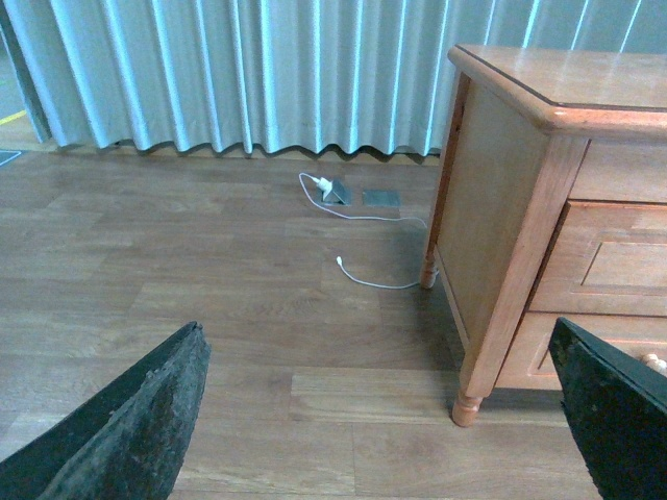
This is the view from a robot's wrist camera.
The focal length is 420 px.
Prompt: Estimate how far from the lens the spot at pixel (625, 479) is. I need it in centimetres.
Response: 7.5 cm

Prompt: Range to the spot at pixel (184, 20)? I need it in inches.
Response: 52.0 in

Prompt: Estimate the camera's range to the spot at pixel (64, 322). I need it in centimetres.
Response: 85.5 cm

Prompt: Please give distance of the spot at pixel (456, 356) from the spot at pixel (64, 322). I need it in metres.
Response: 0.805 m

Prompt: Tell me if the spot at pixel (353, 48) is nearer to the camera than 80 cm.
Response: no

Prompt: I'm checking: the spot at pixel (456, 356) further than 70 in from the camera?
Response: no

